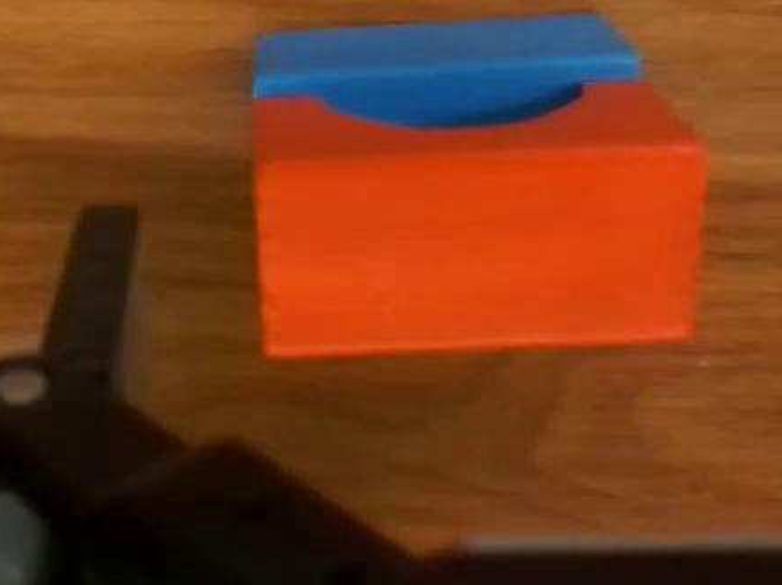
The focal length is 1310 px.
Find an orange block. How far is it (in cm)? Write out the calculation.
Position in the image: (480, 242)
Endpoints: (258, 228), (700, 210)
Span in pixels = sqrt((700 - 258)**2 + (228 - 210)**2) = 442 px
Actual span ~ 6.0 cm
Depth = focal length * actual span / span in pixels = 1310 * 6.0 / 442 = 17.8 cm
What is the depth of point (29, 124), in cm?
23.7
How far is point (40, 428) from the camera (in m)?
0.11
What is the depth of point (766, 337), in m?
0.25
